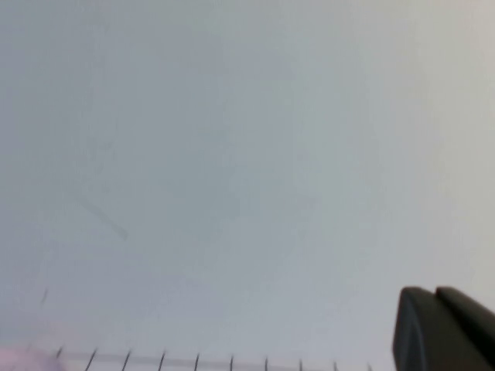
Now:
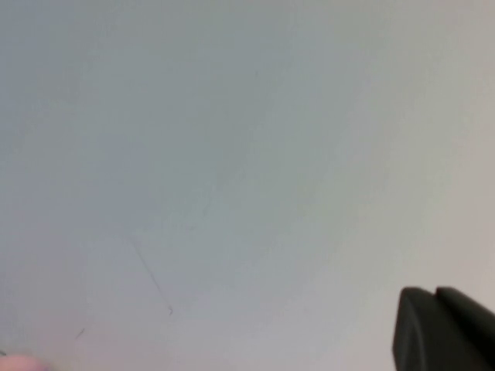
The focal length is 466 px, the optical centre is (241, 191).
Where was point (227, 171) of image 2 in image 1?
[116, 61]
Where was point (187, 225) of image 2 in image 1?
[101, 132]
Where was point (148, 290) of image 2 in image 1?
[89, 216]
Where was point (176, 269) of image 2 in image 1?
[108, 182]
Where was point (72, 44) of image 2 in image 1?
out of view
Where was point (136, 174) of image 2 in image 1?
[29, 99]
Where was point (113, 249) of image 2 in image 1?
[37, 189]
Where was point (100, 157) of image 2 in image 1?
out of view
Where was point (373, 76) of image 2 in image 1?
out of view
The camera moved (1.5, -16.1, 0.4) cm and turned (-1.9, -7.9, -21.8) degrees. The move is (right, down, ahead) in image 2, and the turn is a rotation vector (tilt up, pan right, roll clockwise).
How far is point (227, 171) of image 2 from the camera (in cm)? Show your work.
Same point in image 1: (116, 61)
Lens distortion: small
Corrected for the turn = (116, 61) rotated by (1.9, 7.9, 21.8) degrees = (239, 22)
Parallax in y = 22 - 171 = -149 px
Pixels from centre = 22 - 191 = -169 px
Depth = (focal length × move down - pixels from centre × move ahead) / parallax = (466 × (-16.1) - (-169) × 0.4) / (-149) = (-7502.6 - (-67.6)) / (-149) = -7435 / (-149) = 49.9 cm
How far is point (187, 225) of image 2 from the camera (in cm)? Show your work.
Same point in image 1: (101, 132)
Lens distortion: small
Corrected for the turn = (101, 132) rotated by (1.9, 7.9, 21.8) degrees = (200, 83)
Parallax in y = 83 - 225 = -142 px
Pixels from centre = 83 - 191 = -108 px
Depth = (focal length × move down - pixels from centre × move ahead) / parallax = (466 × (-16.1) - (-108) × 0.4) / (-142) = (-7502.6 - (-43.2)) / (-142) = -7459.4 / (-142) = 52.5 cm
